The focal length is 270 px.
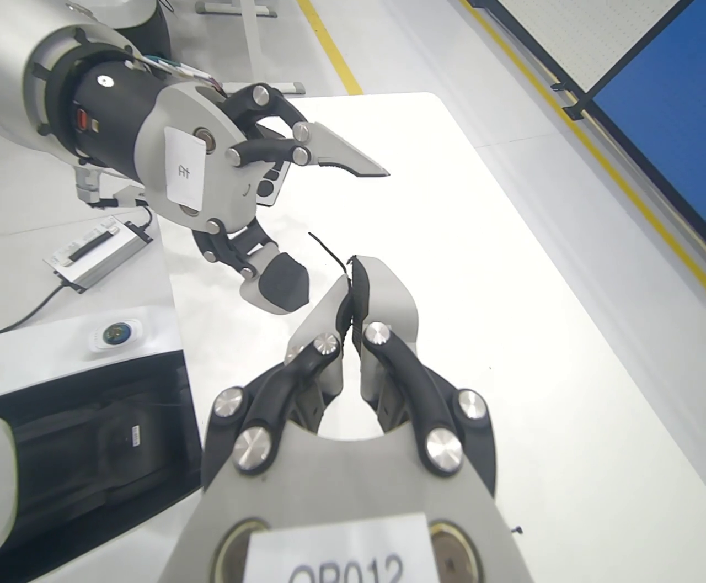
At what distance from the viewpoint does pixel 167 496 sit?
473 mm

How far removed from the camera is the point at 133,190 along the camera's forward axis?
0.591 feet

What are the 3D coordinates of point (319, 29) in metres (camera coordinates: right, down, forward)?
(-0.257, -1.662, 1.669)

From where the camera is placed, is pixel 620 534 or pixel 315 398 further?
pixel 620 534

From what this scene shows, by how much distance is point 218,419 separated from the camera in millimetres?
65

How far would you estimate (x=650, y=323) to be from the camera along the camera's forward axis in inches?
48.77

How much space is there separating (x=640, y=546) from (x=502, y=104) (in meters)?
2.154

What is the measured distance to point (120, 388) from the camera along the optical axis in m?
0.561

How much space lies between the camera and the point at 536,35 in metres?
1.888

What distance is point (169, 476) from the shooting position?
51.5 cm

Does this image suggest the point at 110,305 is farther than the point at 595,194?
No

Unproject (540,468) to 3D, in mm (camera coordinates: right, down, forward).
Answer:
(232, 243, 313)

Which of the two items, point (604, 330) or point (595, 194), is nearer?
point (604, 330)

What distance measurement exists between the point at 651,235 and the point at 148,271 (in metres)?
2.583

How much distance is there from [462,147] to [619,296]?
4.577ft

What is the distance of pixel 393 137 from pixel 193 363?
0.494 m

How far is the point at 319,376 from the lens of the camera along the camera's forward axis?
79 mm
